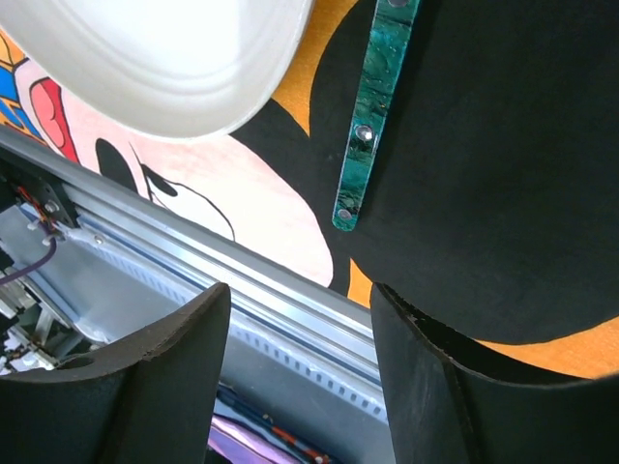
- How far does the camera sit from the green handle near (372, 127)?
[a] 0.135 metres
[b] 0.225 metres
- [a] 0.135 metres
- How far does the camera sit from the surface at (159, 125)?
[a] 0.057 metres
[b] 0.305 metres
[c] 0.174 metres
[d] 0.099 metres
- [c] 0.174 metres
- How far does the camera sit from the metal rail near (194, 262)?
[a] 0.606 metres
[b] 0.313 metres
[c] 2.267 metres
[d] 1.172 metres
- [b] 0.313 metres
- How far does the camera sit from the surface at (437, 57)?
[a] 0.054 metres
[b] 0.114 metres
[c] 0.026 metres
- [b] 0.114 metres
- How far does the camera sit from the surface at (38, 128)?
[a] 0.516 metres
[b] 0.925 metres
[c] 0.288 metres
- [c] 0.288 metres
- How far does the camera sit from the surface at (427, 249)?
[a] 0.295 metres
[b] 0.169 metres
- [b] 0.169 metres
